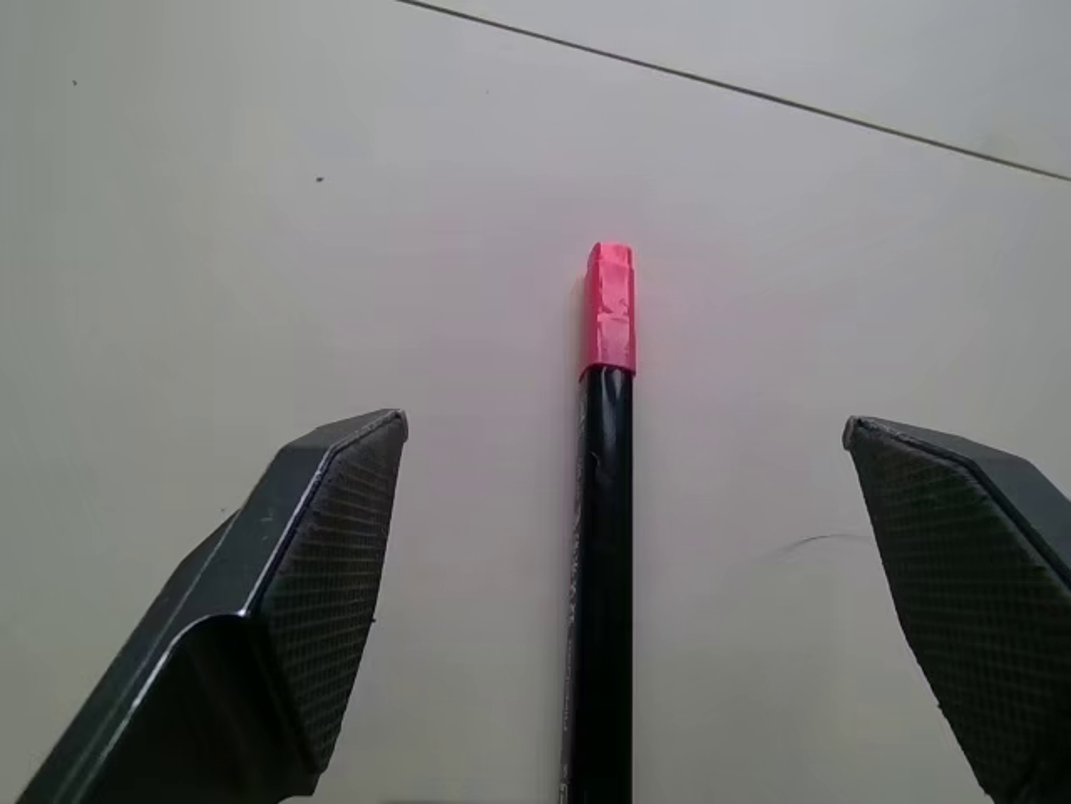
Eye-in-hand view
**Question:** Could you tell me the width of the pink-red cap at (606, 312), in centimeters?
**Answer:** Probably around 1.1cm.

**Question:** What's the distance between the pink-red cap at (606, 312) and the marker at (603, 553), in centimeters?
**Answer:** Roughly 5.0cm.

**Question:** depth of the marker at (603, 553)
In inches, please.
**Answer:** Close to 4.6in.

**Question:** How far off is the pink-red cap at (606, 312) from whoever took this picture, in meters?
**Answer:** I'd estimate 0.137m.

